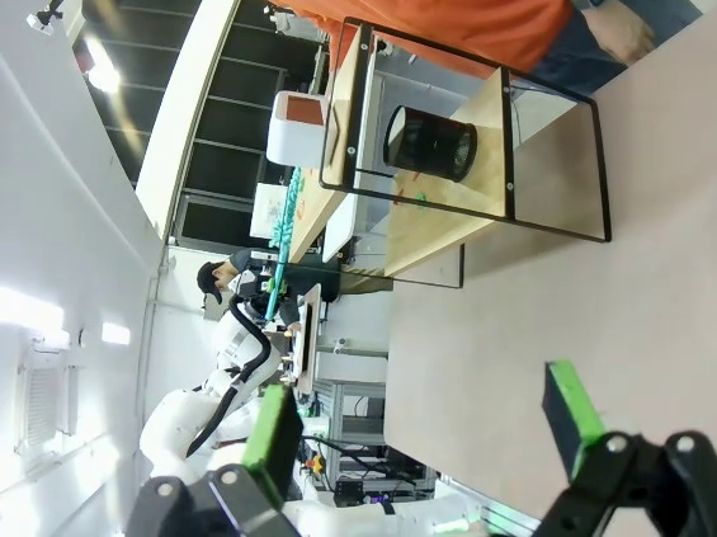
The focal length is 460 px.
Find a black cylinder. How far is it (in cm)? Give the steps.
Position in the image: (429, 144)
Edges: (423, 173), (437, 116)
Apparent span = sqrt((437 - 423)^2 + (173 - 116)^2) = 59 px
Physical span: about 7.6 cm
Depth = focal length * physical span / apparent span = 460 * 7.6 / 59 = 59.3 cm
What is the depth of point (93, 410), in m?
3.079
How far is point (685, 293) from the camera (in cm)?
41.0
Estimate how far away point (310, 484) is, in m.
2.423
